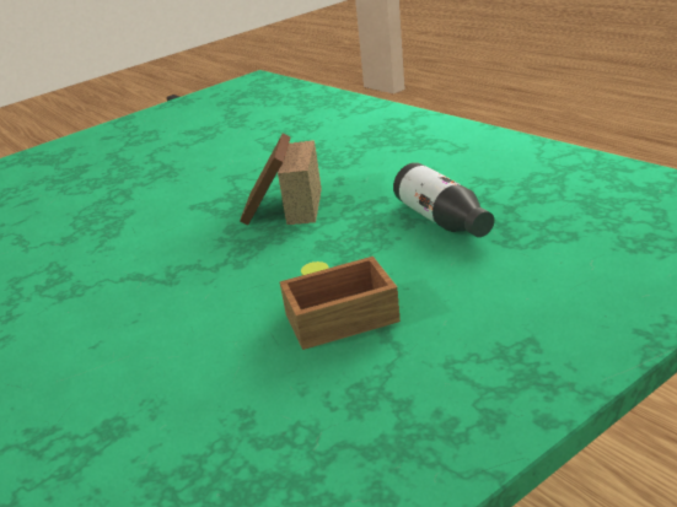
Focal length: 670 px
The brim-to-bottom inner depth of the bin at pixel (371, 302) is 3.4 centimetres.
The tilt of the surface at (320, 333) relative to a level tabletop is 90°.
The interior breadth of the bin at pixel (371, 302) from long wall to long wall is 5.2 centimetres.
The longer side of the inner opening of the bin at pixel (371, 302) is 8.6 centimetres.
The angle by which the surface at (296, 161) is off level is 0°.
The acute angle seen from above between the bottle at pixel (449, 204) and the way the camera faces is 23°.
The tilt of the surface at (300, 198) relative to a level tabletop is 90°.
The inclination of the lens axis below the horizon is 30°.
